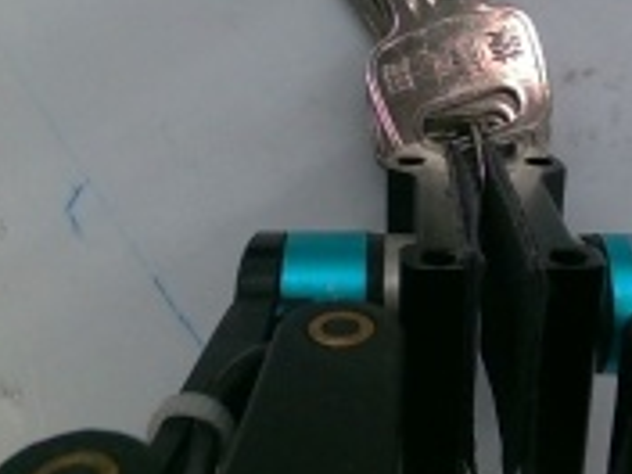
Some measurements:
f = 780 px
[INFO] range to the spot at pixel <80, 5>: 12.7 cm
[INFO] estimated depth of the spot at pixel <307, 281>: 8.1 cm
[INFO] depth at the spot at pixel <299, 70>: 11.9 cm
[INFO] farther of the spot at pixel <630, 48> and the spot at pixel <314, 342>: The spot at pixel <630, 48>
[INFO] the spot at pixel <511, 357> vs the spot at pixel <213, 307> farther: The spot at pixel <213, 307>
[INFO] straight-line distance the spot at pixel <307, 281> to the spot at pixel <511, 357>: 2.2 cm
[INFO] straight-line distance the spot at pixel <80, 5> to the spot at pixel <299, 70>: 3.8 cm
